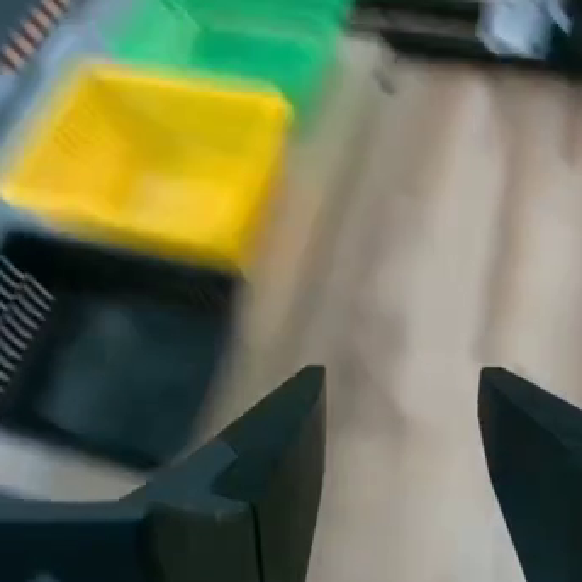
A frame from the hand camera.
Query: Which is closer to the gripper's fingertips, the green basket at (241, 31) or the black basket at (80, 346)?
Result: the black basket
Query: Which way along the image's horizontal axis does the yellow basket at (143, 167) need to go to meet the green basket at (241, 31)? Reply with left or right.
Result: right
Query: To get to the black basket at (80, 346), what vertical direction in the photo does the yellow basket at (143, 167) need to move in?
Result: down
